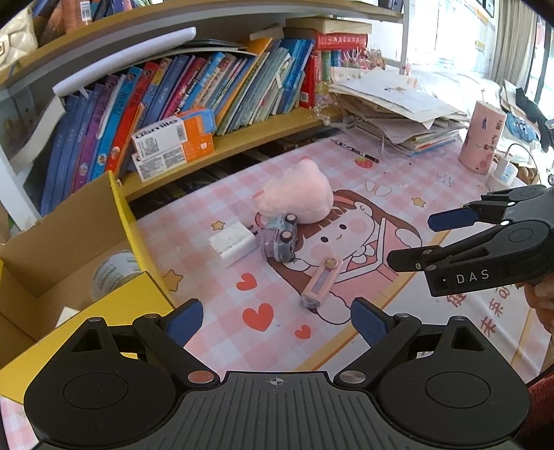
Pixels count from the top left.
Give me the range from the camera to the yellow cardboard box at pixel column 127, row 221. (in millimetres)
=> Roughly 223 millimetres from the viewpoint.
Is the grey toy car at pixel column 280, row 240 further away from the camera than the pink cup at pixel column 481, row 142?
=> no
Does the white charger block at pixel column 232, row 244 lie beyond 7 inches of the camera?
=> yes
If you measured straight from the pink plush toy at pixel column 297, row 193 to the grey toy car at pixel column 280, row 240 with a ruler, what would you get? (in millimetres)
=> Close to 67 millimetres.
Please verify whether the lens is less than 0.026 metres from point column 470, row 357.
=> no
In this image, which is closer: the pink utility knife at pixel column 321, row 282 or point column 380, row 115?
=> The pink utility knife at pixel column 321, row 282 is in front.
